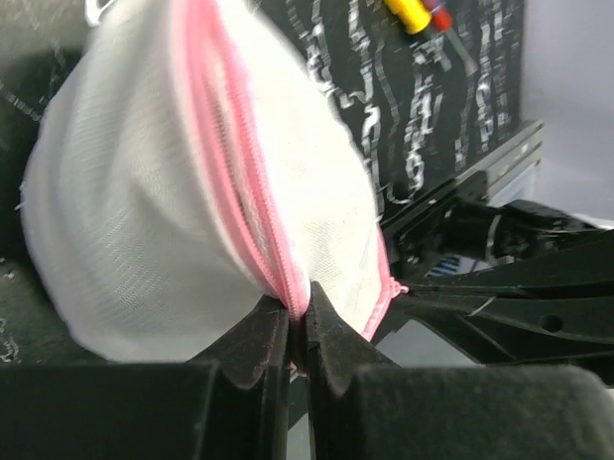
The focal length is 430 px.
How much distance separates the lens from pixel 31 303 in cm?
20.5

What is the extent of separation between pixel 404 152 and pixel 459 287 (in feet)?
0.709

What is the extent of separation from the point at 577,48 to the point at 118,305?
640 millimetres

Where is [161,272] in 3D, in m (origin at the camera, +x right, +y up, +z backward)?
(-0.050, -0.015, -0.148)

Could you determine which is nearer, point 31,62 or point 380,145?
point 31,62

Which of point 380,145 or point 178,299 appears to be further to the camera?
point 380,145

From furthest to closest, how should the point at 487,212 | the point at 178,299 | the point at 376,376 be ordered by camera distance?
the point at 487,212
the point at 178,299
the point at 376,376

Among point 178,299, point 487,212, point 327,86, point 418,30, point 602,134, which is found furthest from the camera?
point 602,134

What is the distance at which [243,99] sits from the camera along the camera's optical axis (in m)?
0.118

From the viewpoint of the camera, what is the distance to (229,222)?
0.119 meters

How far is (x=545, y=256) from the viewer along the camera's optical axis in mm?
212

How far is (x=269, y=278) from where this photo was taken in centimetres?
11.5

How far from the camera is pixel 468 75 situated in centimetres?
47.0

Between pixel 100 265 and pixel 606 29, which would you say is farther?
pixel 606 29

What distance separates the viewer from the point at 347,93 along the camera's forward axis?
336 mm

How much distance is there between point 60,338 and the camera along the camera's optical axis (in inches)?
8.56

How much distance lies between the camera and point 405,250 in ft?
1.444

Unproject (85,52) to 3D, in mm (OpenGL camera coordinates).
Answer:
(-104, 84, -199)

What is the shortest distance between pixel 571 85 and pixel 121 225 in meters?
0.644

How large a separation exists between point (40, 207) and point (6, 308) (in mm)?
57

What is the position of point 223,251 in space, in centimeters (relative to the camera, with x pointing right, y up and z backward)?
(-2.4, -0.6, -12.5)

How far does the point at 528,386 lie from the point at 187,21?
12.5cm

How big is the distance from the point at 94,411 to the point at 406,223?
0.423m
